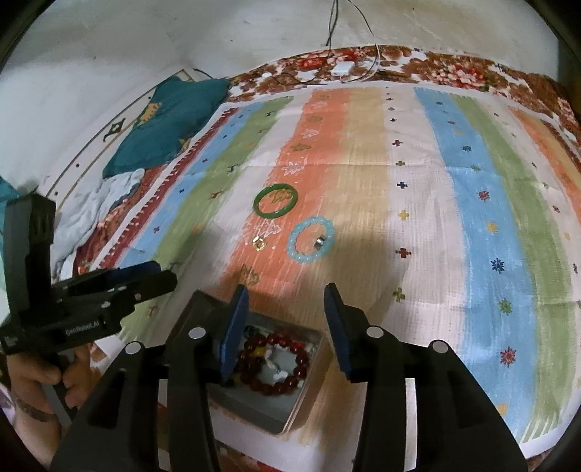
Relative to the camera, pixel column 270, row 58 sits at a depth of 84 cm.
The depth of pixel column 121, row 136 is 70 cm.
Straight-line distance, pixel column 270, row 58 to pixel column 186, row 228: 99 cm.
Of pixel column 147, row 293 and pixel column 110, row 321, the more remote from the camera is pixel column 147, row 293.
